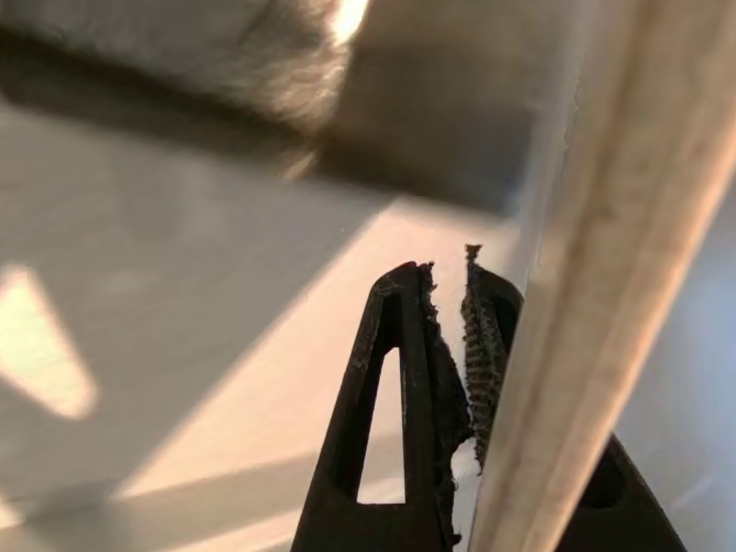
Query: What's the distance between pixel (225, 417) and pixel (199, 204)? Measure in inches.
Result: Straight line: 4.5 in.
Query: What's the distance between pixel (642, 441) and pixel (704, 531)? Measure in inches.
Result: Straight line: 3.2 in.
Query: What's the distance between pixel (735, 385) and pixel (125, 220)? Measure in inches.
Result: Straight line: 18.8 in.
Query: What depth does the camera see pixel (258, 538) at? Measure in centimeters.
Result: About 33.0 cm from the camera.
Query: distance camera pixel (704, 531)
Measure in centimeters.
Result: The depth is 54.1 cm.
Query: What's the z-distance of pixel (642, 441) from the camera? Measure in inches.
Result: Roughly 22.6 in.
